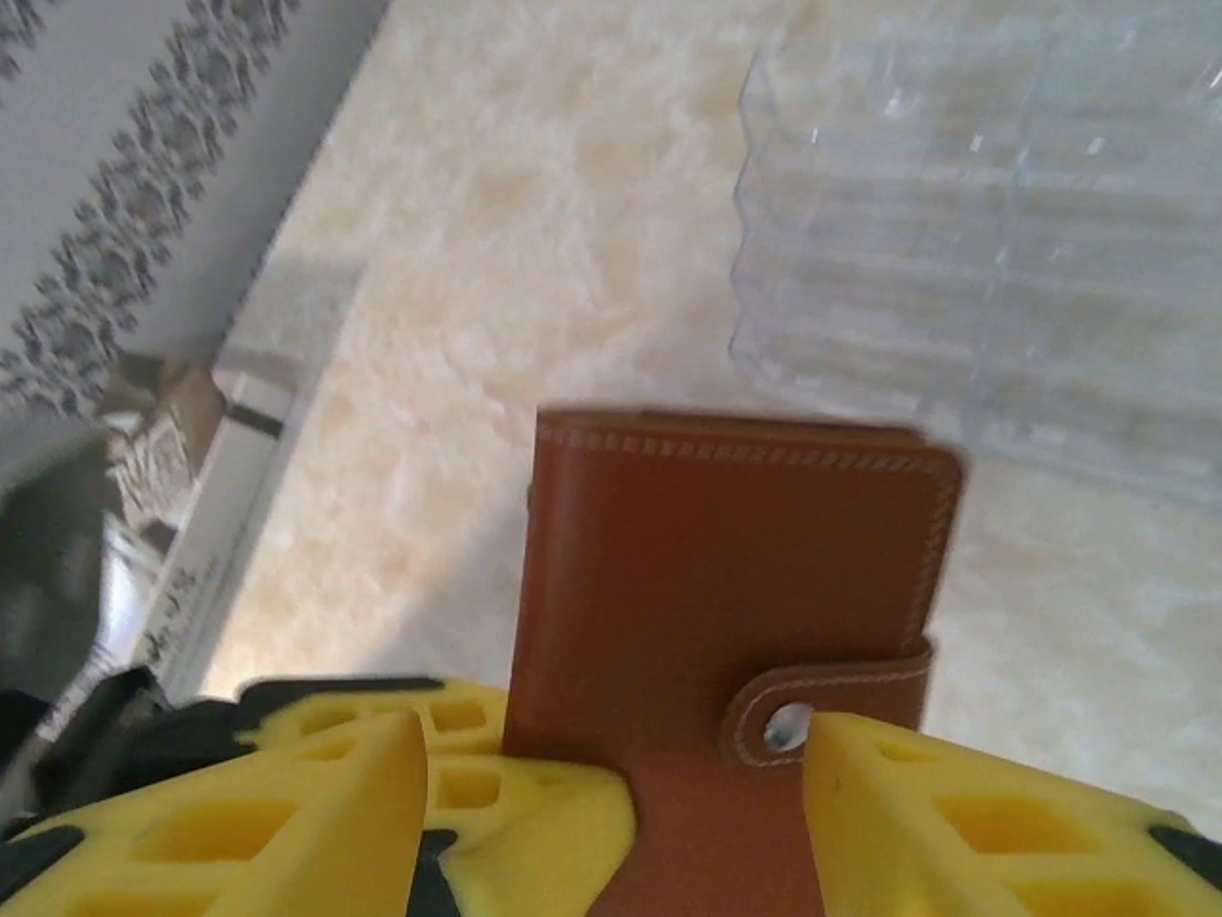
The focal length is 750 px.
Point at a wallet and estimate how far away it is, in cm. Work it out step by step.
Location: (732, 574)
Endpoints: (515, 648), (925, 691)
Size in the image = sqrt((925 - 515)^2 + (691 - 648)^2) = 412 px
True size: about 7.4 cm
Distance from the camera = focal length * true size / size in the image = 750 * 7.4 / 412 = 13.5 cm
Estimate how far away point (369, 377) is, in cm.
48.4
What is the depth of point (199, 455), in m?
0.48
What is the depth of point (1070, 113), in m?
0.32
